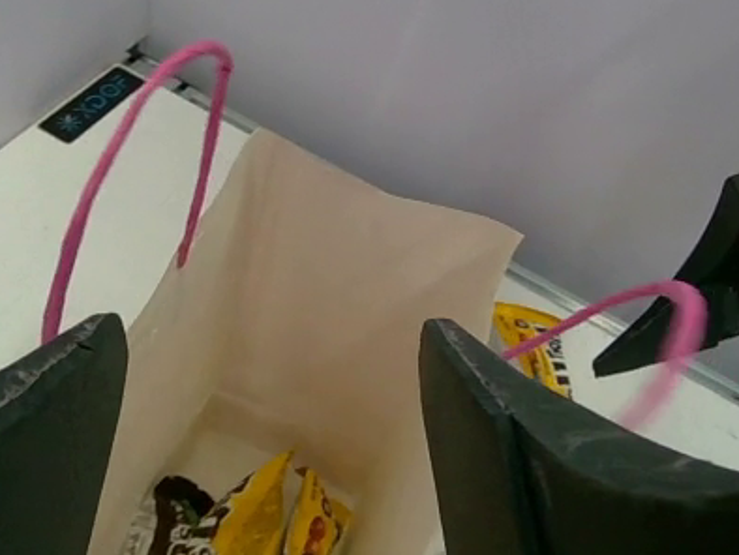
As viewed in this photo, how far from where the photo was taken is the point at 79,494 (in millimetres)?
119

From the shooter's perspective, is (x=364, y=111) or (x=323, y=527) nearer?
(x=323, y=527)

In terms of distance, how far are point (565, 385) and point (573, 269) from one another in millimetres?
140

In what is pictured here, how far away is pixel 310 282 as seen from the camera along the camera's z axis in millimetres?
331

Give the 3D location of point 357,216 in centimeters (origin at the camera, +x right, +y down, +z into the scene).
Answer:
(-0.5, -2.4, 28.8)

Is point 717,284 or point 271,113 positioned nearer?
point 717,284

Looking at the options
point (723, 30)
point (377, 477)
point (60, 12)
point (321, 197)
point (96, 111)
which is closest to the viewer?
point (321, 197)

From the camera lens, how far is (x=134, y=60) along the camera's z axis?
69.3cm

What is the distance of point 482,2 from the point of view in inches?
21.74

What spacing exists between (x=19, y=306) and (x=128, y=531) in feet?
0.62

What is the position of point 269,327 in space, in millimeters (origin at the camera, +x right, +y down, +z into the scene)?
(-51, 25, 371)

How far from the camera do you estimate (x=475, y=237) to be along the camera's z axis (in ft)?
0.93

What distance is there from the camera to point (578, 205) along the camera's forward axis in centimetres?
63.1

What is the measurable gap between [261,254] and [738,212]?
200 mm

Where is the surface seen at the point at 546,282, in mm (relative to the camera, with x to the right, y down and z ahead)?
(155, 3, 668)

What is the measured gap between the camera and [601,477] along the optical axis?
0.07 meters

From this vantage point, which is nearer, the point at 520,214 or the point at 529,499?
the point at 529,499

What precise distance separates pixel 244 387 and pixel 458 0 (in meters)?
0.33

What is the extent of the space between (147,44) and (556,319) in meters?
0.47

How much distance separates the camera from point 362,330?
1.130 ft

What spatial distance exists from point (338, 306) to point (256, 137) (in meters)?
0.09

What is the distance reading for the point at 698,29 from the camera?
509 millimetres

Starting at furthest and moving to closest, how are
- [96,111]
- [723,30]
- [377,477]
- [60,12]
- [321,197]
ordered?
[96,111], [60,12], [723,30], [377,477], [321,197]
